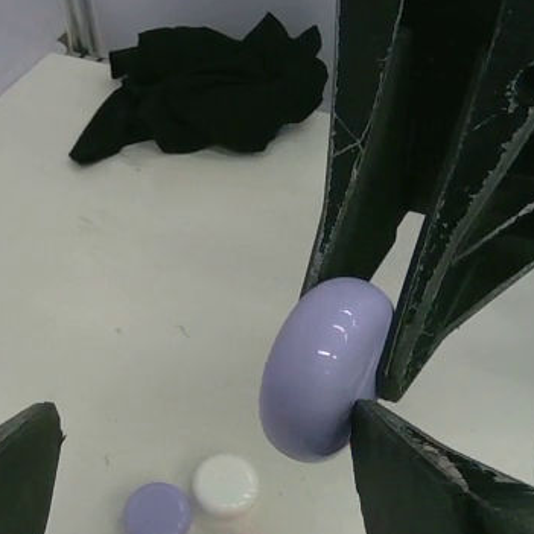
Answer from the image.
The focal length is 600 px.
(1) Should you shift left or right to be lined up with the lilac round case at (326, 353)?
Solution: right
